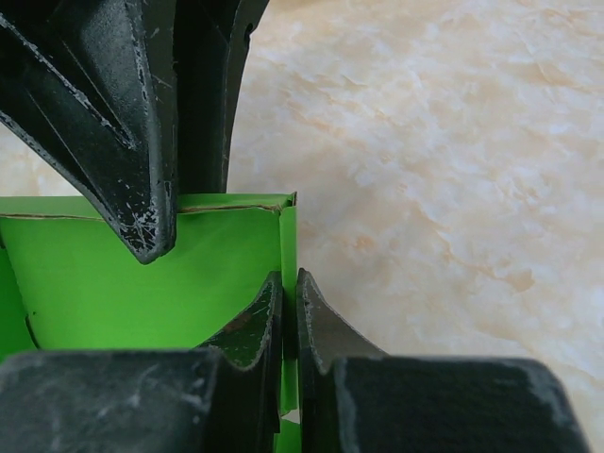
For this image, is point <478, 297> less than 0.2 meters away from the camera?

no

For this image, is point <536, 84> less than 0.24 meters away from the camera?

no

For this image, is point <567, 321> less than 0.46 meters away from the camera?

yes

